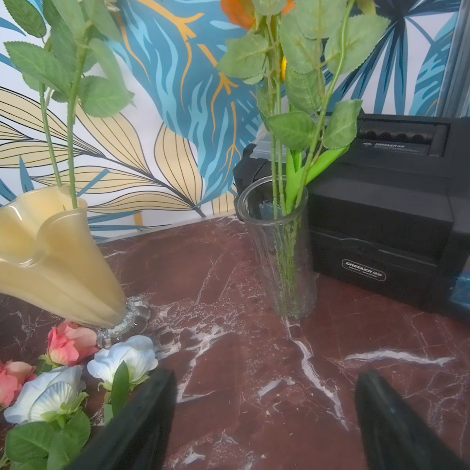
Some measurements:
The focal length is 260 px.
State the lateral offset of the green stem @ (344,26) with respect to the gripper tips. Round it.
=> Right: 6 centimetres.
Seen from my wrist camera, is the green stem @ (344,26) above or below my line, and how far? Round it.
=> Up: 13 centimetres.
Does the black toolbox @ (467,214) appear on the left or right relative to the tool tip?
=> Right.
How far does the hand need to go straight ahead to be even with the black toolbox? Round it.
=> 18 centimetres.
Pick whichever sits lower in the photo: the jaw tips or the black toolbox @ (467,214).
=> The jaw tips.
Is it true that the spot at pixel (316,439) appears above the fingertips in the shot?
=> No.
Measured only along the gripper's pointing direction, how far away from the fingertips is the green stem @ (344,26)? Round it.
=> 20 centimetres.
